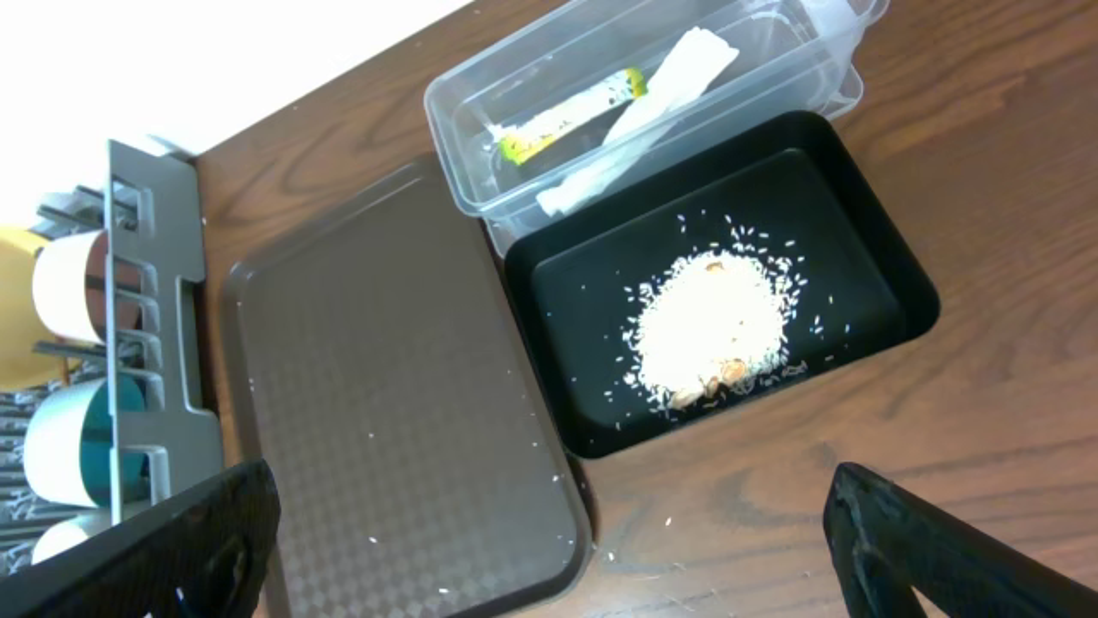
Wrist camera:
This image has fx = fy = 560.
Q1. Quick one: depth of the brown tray located at (395, 421)?
A1. 0.498 metres

Q2. Determine whether the black tray located at (776, 179) is wider than 0.3 metres. Write 1 for yes and 0 for no.
A2. 0

Q3. Now find how far the brown tray located at (395, 421) is from the black tray located at (776, 179).
A3. 0.382 metres

Q4. Estimate the physical length of the black tray located at (776, 179) from the picture.
A4. 0.282 metres

